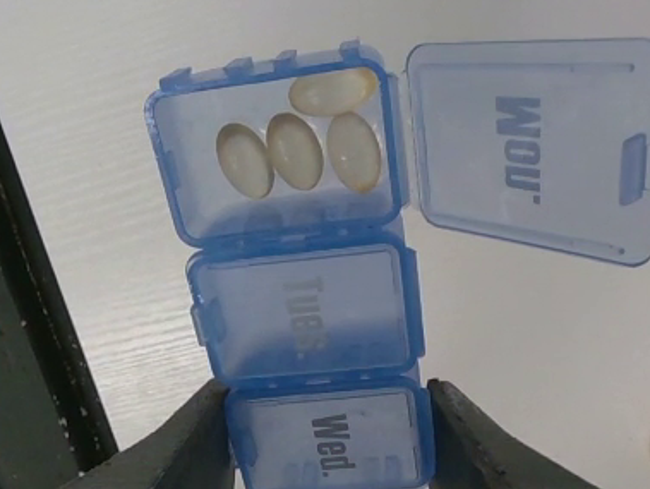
For this image, determine the depth of point (112, 108).
Answer: 32.1 cm
For this image, determine the depth of point (138, 323).
Answer: 33.8 cm
For this image, determine the depth of point (553, 397).
Answer: 34.3 cm
For this image, determine the depth of point (6, 386).
Answer: 34.3 cm
For this image, determine the depth of point (114, 232).
Answer: 33.1 cm
